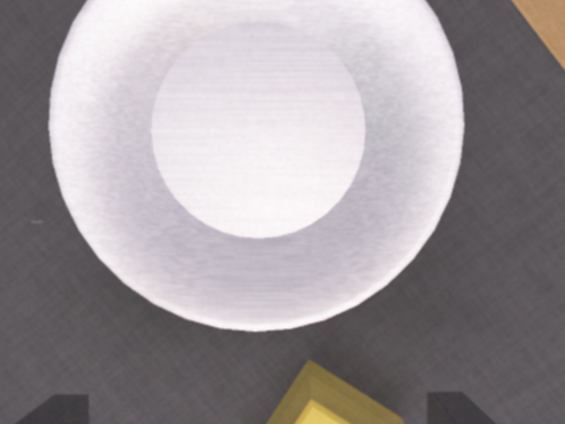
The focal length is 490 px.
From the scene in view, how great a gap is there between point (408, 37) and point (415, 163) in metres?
0.046

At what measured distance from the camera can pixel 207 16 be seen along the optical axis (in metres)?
0.191

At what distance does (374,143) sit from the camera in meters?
0.192

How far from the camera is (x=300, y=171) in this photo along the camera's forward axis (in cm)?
19.6

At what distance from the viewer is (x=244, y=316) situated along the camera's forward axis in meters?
0.185

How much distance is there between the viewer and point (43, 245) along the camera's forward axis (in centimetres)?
20.5

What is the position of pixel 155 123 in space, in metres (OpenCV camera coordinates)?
(-0.051, -0.035, 0.197)

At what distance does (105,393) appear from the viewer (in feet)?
0.681

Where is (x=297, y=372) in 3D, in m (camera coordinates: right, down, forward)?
(0.006, 0.066, 0.204)

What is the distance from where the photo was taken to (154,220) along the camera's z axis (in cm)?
19.3

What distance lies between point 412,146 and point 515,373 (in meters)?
0.104

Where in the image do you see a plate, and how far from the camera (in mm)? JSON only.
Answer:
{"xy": [256, 137], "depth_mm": 196}

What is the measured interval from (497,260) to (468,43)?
0.286ft

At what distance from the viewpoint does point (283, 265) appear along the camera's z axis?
192 millimetres
